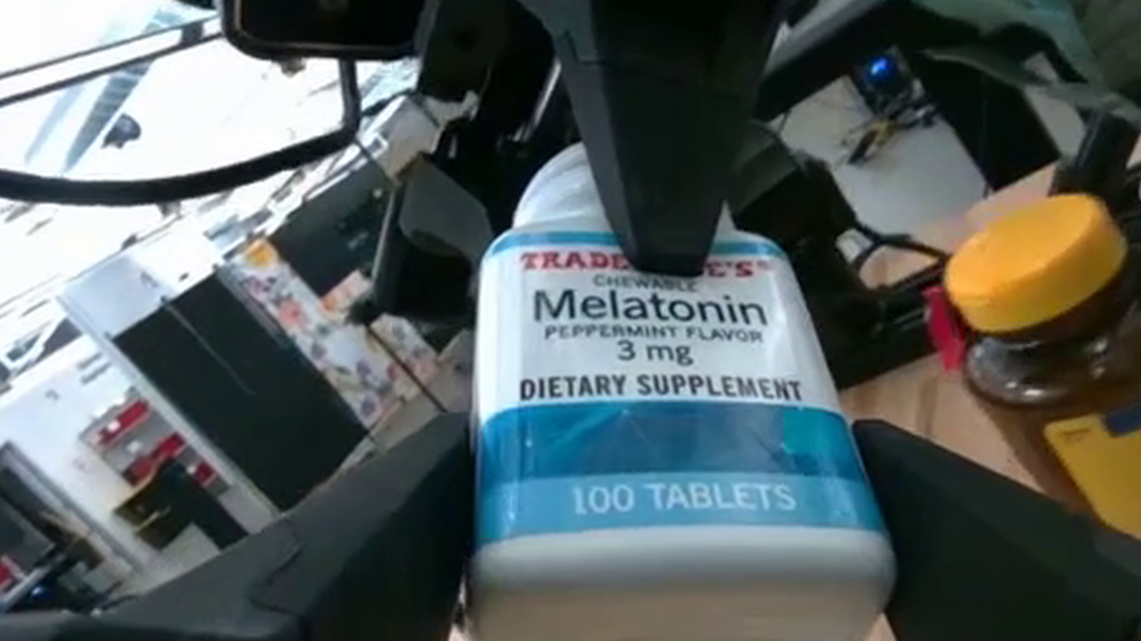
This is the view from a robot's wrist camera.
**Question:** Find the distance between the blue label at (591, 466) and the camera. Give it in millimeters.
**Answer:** 92 mm

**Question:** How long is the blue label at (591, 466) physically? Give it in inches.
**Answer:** 1.8 in

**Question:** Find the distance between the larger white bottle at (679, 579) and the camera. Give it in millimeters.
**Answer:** 85 mm

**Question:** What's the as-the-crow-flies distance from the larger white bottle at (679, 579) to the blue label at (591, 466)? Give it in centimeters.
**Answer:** 1.6 cm

